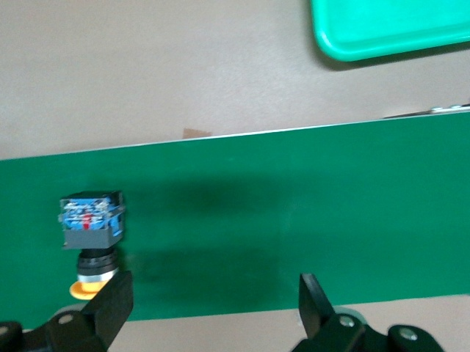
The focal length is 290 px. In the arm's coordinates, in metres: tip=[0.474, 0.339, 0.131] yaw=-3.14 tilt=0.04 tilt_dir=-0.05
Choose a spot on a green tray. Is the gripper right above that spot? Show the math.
Green tray: pixel (355, 29)
Going straight down, the gripper lands at: (226, 241)
Offset right in the picture ≈ 0.121 m
Offset up in the picture ≈ 0.186 m
Picture right, in the arm's axes = (cos(yaw), sin(yaw)) = (cos(-3.14), sin(-3.14)) = (-1.000, -0.002)
Picture up, in the arm's axes = (-sin(yaw), cos(yaw)) = (0.002, -1.000)
Move = offset right · picture right + offset up · picture up = 0.121 · (-1.000, -0.002) + 0.186 · (0.002, -1.000) = (-0.121, -0.186) m
Goal = tip + move = (0.474, 0.339) + (-0.121, -0.186) = (0.353, 0.153) m
Length of the move = √((-0.121)² + (-0.186)²) = 0.222 m
Lined up (within 0.02 m)? 0.222 ≥ 0.02, so no
